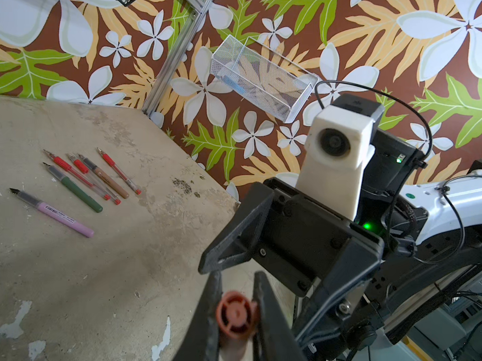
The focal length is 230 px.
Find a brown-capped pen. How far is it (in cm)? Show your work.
Pixel: (88, 163)
Endpoints: (78, 154), (128, 197)
Apparent span = √((128 − 78)² + (197 − 154)²) = 66 px
True span ≈ 12.4 cm
Distance = focal length × true span / apparent span = 230 × 12.4 / 66 = 43.2 cm
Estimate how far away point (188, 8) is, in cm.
73.4
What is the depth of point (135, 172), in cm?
51.3
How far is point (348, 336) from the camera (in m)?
0.379
